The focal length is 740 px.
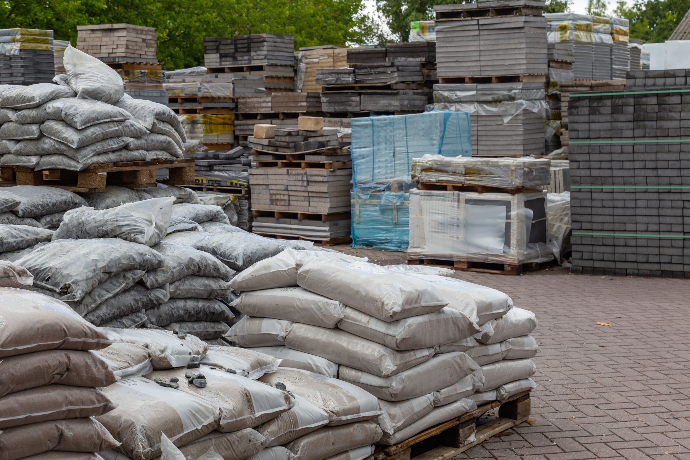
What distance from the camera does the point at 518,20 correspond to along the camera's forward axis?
13.3 meters

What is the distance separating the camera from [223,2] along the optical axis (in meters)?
32.9

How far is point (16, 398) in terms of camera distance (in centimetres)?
279

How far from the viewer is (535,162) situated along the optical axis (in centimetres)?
1058

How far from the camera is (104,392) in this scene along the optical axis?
11.3 ft

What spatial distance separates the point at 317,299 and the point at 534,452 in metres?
1.82

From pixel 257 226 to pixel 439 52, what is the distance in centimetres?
486

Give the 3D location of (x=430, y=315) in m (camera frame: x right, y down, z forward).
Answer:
(0.53, 0.53, 4.59)

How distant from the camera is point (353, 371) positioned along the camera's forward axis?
4.54 metres

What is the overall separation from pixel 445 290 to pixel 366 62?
36.4 ft

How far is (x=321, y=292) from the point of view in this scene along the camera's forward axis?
15.4ft

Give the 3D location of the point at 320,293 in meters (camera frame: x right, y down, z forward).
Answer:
(-0.16, 0.41, 4.71)

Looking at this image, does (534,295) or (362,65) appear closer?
(534,295)

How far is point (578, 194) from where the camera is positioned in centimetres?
1098

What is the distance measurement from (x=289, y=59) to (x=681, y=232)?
1088 cm

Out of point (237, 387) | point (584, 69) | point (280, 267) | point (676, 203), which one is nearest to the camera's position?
point (237, 387)

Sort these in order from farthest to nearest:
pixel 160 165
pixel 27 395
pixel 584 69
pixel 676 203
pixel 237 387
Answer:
pixel 584 69
pixel 676 203
pixel 160 165
pixel 237 387
pixel 27 395

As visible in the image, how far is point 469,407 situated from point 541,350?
2602 millimetres

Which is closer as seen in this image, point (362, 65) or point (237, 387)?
point (237, 387)

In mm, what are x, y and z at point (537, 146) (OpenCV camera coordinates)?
(3730, -1618, 14344)

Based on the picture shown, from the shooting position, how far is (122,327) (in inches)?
190

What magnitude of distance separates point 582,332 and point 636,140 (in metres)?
3.94

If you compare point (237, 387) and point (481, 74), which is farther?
point (481, 74)
